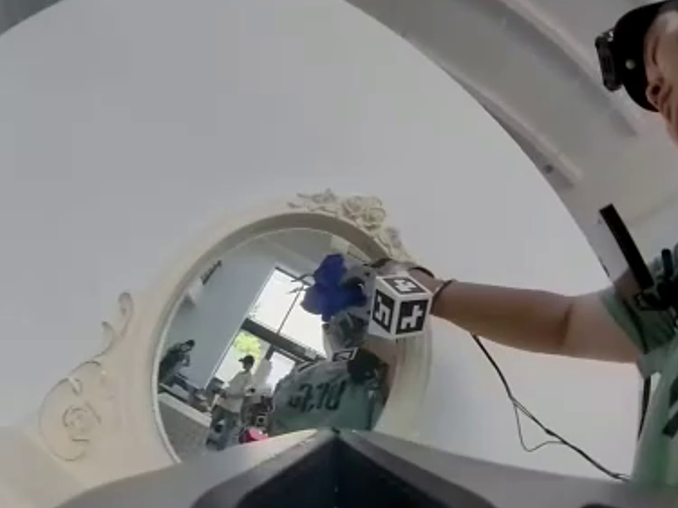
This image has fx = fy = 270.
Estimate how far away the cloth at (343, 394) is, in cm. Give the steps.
Real size ≈ 21.2 cm
Edge pixels: (273, 399), (382, 392)
Size in pixels = √((382 − 273)² + (399 − 392)²) = 109 px
Depth = focal length × real size ÷ size in pixels = 270 × 21.2 ÷ 109 = 52.5 cm
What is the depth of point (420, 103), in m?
0.889
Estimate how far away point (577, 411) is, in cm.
68.7
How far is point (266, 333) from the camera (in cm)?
50.9
